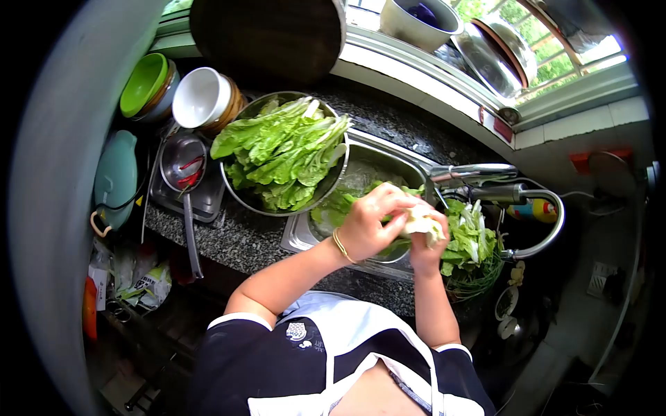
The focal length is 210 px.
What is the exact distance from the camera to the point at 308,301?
0.48m

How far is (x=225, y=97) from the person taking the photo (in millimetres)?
366

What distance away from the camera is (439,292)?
0.34 meters

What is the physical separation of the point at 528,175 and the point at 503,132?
0.732ft

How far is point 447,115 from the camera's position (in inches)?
18.31

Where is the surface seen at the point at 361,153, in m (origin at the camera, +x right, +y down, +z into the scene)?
(0.080, -0.209, 0.685)

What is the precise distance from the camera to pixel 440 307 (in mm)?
338

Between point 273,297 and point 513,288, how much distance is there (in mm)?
921

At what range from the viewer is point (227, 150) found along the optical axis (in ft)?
1.40

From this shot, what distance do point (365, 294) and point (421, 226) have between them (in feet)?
1.21

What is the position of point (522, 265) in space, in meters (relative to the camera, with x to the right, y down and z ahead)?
(0.784, 0.210, 0.631)

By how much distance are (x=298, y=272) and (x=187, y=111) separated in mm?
462

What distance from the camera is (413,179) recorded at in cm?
68.9

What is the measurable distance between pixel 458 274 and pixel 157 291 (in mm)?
1260

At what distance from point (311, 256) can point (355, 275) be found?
298mm

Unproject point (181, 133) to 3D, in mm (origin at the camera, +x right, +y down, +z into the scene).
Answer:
(-431, -230, 447)

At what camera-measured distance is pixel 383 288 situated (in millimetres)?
584

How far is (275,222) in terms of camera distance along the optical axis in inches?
21.64
